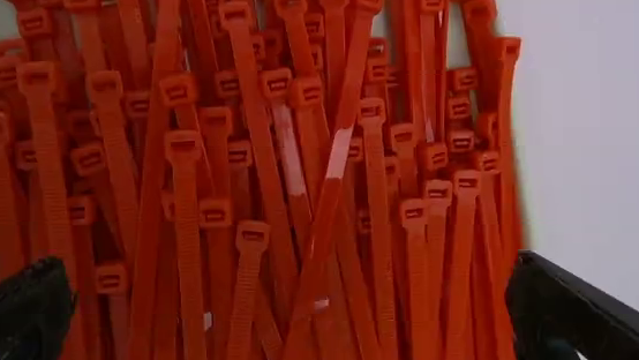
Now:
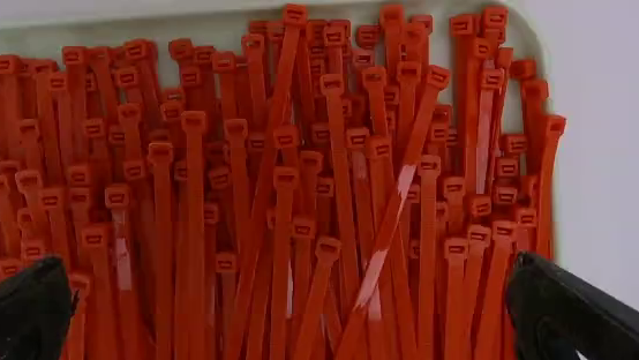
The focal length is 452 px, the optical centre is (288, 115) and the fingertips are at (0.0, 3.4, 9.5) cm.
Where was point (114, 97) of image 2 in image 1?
out of view
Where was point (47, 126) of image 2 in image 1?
out of view
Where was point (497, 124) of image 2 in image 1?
[442, 55]
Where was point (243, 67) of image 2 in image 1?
[111, 5]
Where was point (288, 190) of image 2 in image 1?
[188, 162]
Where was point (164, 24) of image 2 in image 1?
out of view
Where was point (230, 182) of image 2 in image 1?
[104, 163]
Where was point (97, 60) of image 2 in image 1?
out of view
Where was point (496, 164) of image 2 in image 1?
[446, 105]
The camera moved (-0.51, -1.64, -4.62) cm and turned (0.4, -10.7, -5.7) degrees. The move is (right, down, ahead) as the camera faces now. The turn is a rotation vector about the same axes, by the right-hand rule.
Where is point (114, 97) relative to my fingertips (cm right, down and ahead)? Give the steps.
In image 1: out of view, so can't triangulate
Estimated depth: about 18.7 cm
Right of the camera = (x - centre x) * depth / focal length = (114 - 288) * 18.7 / 452 = -7.2 cm
Down from the camera = (y - centre y) * depth / focal length = (97 - 115) * 18.7 / 452 = -0.7 cm
Offset = (right, down, depth) - fingertips = (-7.2, -0.7, 18.7) - (0.0, 3.4, 9.5) = (-7.2, -4.1, 9.2) cm
Between the fingers? no
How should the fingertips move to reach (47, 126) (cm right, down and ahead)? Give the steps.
In image 1: out of view, so can't triangulate
Estimated depth: about 18.7 cm
Right of the camera = (x - centre x) * depth / focal length = (47 - 288) * 18.7 / 452 = -10.0 cm
Down from the camera = (y - centre y) * depth / focal length = (126 - 115) * 18.7 / 452 = 0.5 cm
Offset = (right, down, depth) - fingertips = (-10.0, 0.5, 18.7) - (0.0, 3.4, 9.5) = (-10.0, -2.9, 9.2) cm
Between the fingers? no
